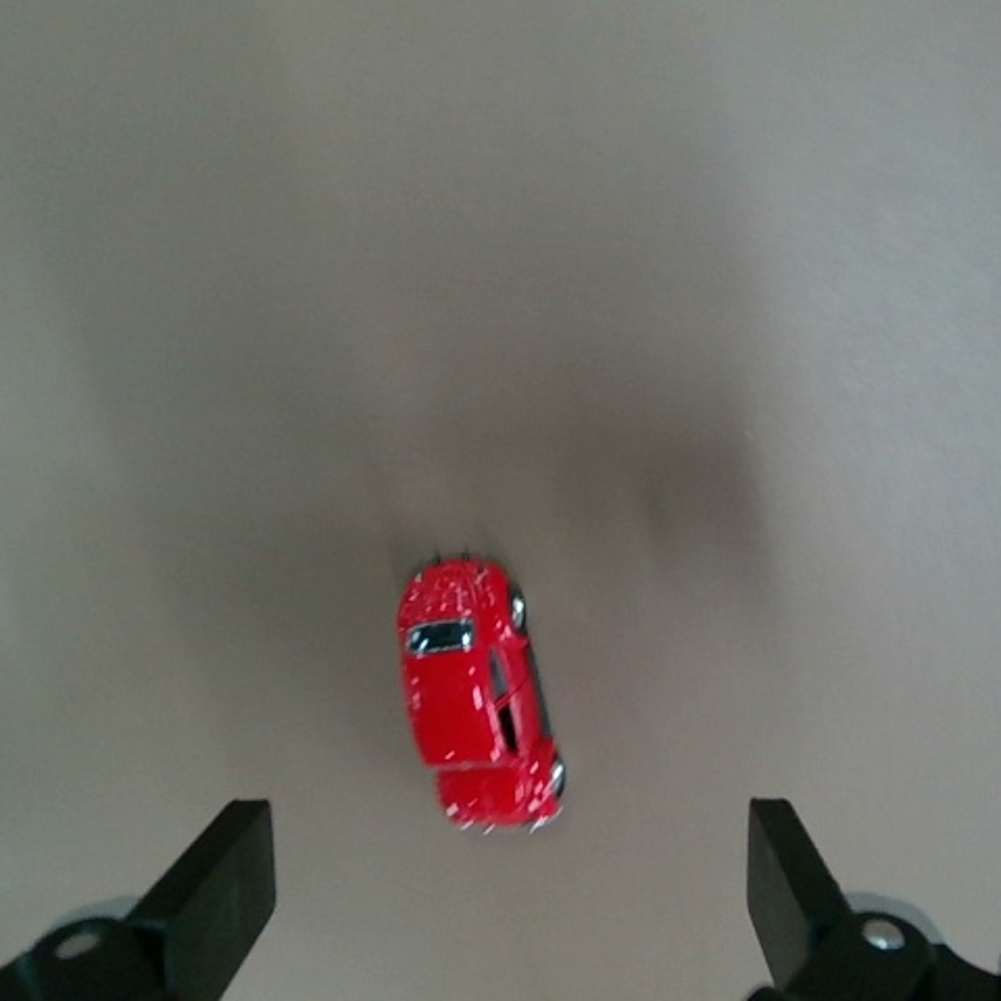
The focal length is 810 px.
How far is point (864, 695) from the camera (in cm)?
23.0
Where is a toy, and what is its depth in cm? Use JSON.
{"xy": [476, 703], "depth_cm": 22.6}
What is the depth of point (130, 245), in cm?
25.0
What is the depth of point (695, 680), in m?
0.24
